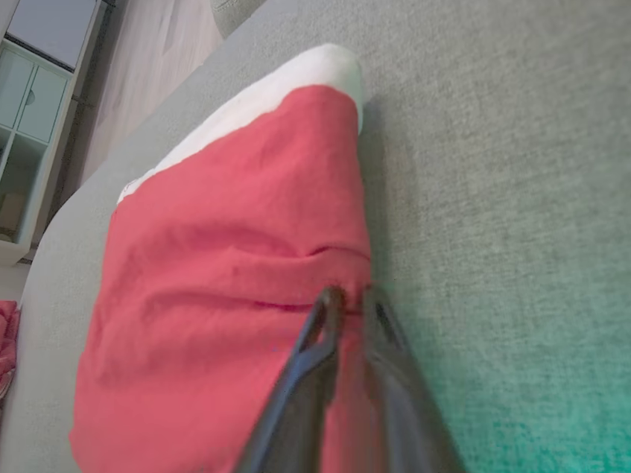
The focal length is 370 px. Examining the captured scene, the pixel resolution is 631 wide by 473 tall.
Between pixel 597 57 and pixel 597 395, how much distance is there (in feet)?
0.28

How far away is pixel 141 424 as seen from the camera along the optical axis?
4.88 inches

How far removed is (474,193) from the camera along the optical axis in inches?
4.02

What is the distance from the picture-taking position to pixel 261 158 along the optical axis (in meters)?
0.12

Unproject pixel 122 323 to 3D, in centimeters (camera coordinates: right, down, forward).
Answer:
(-6.9, 3.2, 13.5)

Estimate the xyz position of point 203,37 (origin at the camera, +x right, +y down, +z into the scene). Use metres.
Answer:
(-0.400, -0.716, 1.414)

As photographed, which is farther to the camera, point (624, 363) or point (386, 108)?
point (386, 108)

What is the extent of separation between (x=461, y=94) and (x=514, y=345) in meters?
0.08

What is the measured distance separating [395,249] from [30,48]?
100.67 inches

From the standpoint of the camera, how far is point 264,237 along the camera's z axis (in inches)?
4.22

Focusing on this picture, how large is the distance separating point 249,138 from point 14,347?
51.4cm

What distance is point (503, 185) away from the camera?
0.318 feet

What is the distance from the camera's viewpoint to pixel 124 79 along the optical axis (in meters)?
2.03

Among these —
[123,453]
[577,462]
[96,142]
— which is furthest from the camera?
[96,142]

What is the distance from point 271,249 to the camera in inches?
4.24

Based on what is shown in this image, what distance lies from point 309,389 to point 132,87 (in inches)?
84.17

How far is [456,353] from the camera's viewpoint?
3.63 inches

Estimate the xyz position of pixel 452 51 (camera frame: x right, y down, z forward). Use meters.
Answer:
(0.046, -0.062, 0.123)

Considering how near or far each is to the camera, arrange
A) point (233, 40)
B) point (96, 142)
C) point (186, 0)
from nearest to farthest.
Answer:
point (233, 40), point (186, 0), point (96, 142)

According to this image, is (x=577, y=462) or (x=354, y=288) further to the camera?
(x=354, y=288)

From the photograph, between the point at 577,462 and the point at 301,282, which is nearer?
the point at 577,462

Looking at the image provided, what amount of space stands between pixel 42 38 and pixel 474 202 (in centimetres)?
262.3

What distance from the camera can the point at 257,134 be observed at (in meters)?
0.12
